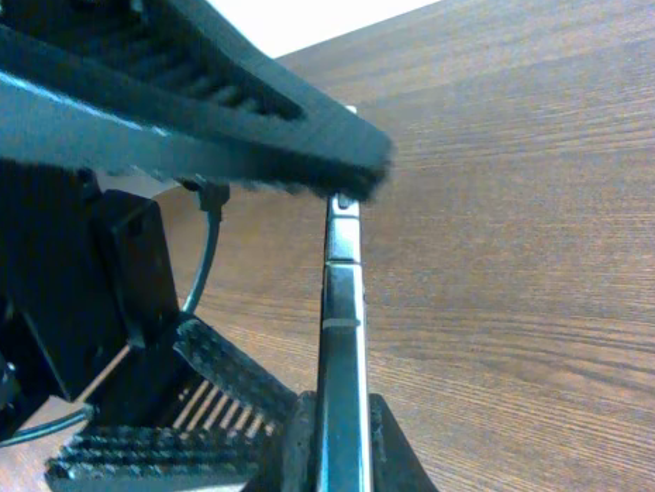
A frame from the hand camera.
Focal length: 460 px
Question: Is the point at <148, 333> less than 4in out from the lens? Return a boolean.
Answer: false

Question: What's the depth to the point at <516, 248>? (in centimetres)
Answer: Somewhere near 31.2cm.

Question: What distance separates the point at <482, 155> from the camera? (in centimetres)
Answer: Close to 37.5cm.

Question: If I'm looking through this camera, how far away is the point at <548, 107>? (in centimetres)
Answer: Around 35.9cm.

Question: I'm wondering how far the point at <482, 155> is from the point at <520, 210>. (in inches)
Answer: Estimated: 2.7in.

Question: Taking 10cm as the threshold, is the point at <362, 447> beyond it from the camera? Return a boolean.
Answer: false

